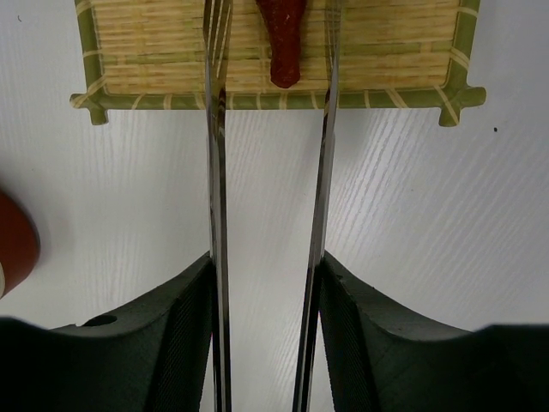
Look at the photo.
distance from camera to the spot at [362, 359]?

7.3 centimetres

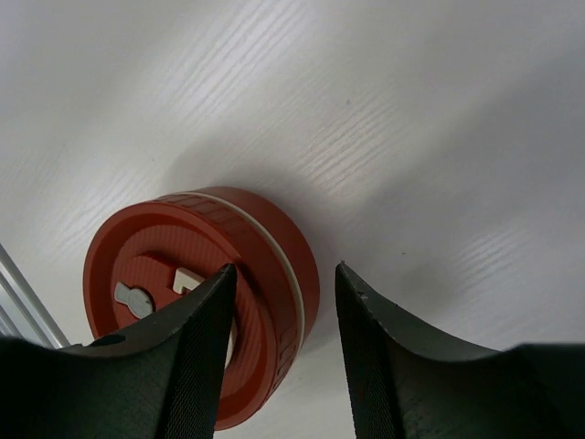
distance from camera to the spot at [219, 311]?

11.6 centimetres

